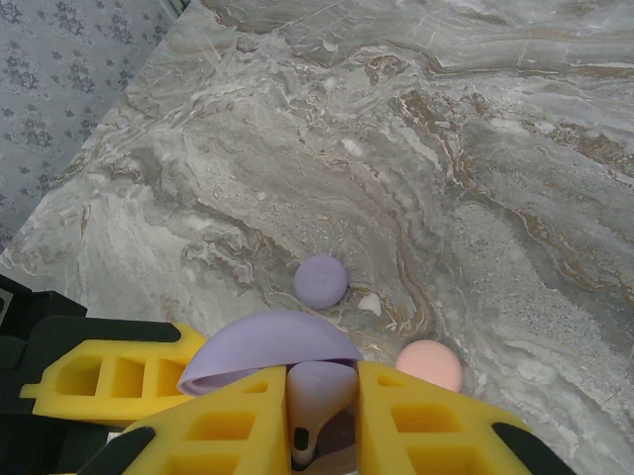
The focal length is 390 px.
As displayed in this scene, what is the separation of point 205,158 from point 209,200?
2.67 inches

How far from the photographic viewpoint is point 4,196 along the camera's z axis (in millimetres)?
576

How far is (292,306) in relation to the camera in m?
0.363

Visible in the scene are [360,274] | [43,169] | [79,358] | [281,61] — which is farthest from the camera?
[43,169]

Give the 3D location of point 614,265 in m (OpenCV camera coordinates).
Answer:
(0.225, 0.022, 0.292)

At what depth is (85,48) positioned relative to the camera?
2.032ft

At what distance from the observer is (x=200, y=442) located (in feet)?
0.195

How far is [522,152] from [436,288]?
154 mm

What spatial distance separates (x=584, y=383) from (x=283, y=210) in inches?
11.75

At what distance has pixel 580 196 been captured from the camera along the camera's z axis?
0.323m

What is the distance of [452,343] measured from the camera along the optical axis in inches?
12.00

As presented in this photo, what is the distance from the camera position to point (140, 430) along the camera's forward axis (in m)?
0.063

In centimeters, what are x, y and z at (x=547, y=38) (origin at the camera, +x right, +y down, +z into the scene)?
(24.2, -21.1, 40.6)

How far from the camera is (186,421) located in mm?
67

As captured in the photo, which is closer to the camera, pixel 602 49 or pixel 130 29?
pixel 602 49

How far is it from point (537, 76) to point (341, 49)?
238mm

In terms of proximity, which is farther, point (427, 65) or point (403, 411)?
point (427, 65)

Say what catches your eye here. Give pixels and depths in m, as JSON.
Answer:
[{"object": "lilac disc", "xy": [321, 281], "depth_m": 0.343}, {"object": "pale pink disc", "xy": [430, 364], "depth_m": 0.285}, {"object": "marble tabletop", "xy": [475, 198], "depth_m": 0.352}]
